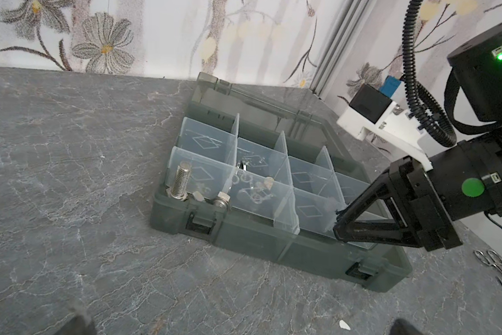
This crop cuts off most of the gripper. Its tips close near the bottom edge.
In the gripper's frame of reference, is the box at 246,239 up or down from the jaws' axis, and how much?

Shift 11.5 cm down.

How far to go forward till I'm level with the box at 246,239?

That'd be 17.3 cm.

